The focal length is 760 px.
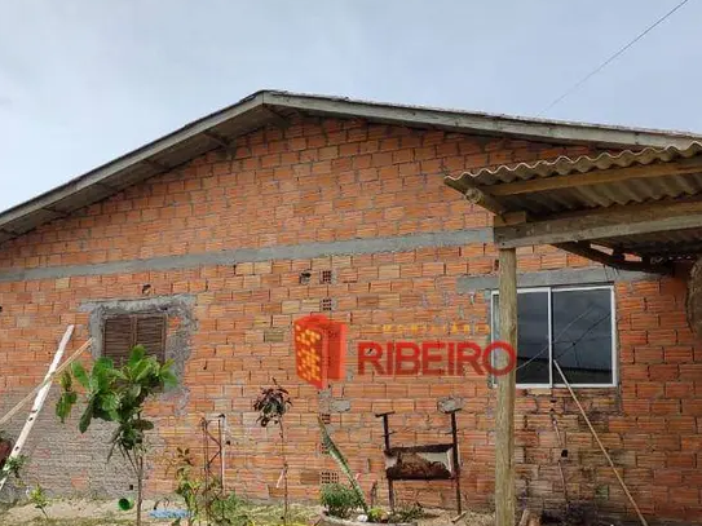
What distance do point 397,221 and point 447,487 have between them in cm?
311

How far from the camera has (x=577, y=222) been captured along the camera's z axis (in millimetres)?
4427

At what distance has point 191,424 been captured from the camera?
987 centimetres

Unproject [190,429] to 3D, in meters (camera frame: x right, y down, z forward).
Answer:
(-2.10, 2.19, 9.86)

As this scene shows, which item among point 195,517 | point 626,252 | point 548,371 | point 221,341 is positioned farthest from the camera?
point 221,341

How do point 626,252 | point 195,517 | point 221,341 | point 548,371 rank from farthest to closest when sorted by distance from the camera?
1. point 221,341
2. point 548,371
3. point 626,252
4. point 195,517

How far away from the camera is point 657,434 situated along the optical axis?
7.39 metres

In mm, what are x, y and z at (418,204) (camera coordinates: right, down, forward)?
(786, -671, 8878)

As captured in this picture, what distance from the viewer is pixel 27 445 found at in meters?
10.9

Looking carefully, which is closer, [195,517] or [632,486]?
[195,517]

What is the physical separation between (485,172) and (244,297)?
607 centimetres

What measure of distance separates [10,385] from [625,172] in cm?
995

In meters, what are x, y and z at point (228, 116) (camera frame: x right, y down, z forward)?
(-1.54, -1.82, 9.72)

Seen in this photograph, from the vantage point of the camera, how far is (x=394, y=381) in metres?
8.70

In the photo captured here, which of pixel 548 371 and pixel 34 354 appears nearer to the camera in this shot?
pixel 548 371

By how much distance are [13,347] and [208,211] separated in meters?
3.74

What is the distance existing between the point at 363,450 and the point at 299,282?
2.24 m

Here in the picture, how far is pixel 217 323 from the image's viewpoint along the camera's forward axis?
9953 mm

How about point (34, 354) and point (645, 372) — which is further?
point (34, 354)

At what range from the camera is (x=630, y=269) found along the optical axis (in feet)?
22.0

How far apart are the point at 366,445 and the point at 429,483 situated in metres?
0.88

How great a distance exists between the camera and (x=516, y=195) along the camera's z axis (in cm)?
442

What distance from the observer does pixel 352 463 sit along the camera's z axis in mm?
8732
